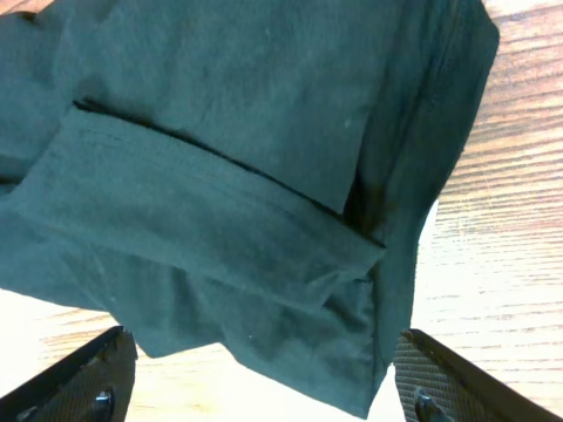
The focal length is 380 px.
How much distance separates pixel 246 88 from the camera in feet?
0.584

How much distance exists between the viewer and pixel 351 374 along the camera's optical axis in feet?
0.751

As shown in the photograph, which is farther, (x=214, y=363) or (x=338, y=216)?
(x=214, y=363)

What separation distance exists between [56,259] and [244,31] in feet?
0.656

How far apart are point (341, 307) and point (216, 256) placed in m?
0.077

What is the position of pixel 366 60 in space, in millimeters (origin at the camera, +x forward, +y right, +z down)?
(164, 36, -64)

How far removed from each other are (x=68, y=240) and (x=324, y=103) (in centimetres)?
18.7

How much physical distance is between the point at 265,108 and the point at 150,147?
0.220 ft

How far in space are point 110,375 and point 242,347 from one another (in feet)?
0.545

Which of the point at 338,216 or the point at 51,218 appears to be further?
the point at 51,218

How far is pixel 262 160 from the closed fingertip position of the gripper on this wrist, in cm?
11.2

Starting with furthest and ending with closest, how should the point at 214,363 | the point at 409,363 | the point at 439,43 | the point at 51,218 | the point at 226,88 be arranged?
the point at 214,363 > the point at 51,218 > the point at 226,88 > the point at 439,43 > the point at 409,363

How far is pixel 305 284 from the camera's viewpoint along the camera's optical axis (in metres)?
0.211

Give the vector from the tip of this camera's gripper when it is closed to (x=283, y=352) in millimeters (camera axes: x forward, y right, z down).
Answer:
(136, 5, 51)

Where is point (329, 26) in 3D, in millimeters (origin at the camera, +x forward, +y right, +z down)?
(160, 20, -78)

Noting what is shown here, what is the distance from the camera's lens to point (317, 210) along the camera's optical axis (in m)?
0.195

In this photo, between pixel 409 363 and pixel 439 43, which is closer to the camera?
pixel 409 363

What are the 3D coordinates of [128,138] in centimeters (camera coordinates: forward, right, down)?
(20.0, -8.2, -3.9)

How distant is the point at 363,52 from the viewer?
0.162 meters

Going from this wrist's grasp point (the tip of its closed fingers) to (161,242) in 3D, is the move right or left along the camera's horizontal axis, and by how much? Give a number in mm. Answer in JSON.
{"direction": "left", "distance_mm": 66}

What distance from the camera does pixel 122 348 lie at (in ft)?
0.286

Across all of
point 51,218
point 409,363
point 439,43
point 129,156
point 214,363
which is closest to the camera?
point 409,363

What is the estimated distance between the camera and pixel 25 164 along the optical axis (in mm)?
229

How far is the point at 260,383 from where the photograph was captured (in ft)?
0.929

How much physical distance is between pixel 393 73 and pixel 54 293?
26.9 centimetres

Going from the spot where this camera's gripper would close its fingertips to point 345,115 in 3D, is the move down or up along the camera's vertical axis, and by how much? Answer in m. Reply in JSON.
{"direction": "up", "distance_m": 0.078}

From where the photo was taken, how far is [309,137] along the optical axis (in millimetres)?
182
